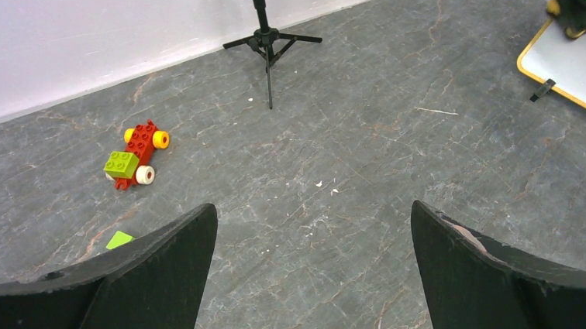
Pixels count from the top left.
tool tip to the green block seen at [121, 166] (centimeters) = 41
